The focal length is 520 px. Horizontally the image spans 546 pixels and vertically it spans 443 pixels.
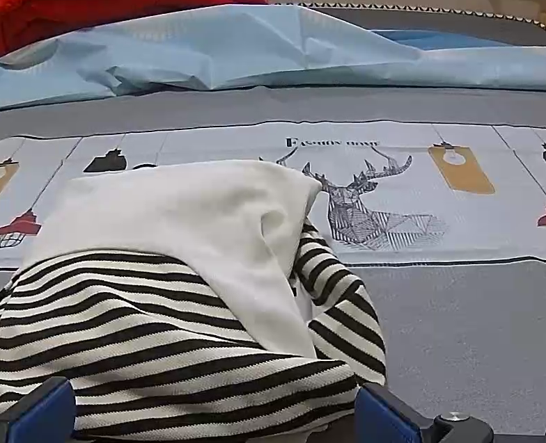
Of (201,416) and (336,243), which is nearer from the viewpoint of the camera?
(201,416)

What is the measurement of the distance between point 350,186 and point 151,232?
27.6 cm

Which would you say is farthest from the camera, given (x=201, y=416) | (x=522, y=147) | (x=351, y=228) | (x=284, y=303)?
(x=522, y=147)

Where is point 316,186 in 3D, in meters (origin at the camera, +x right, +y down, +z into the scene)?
(0.037, -0.031, 0.446)

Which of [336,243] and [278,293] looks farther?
[336,243]

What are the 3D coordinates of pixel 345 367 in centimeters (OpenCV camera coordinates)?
(4.2, 8.2, 28.6)

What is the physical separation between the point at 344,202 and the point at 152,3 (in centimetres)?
59.1

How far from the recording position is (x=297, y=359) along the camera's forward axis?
0.956 ft

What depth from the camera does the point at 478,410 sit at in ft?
1.073

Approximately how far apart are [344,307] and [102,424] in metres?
0.178

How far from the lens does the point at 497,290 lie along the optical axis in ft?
1.417

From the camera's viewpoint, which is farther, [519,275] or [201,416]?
[519,275]

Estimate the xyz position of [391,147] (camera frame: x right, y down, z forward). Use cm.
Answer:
(15.5, -9.7, 66.7)

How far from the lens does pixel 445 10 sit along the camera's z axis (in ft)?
4.392

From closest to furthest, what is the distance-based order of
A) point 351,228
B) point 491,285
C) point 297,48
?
point 491,285, point 351,228, point 297,48

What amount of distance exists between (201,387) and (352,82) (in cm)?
68.2

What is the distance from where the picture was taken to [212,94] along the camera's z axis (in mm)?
857

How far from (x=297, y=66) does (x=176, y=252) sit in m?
0.570

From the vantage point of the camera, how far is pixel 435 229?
1.680ft

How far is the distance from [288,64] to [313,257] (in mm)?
542

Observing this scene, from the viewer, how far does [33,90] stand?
2.938 ft

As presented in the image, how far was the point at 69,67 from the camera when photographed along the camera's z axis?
0.913m

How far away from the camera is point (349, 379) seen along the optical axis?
284mm
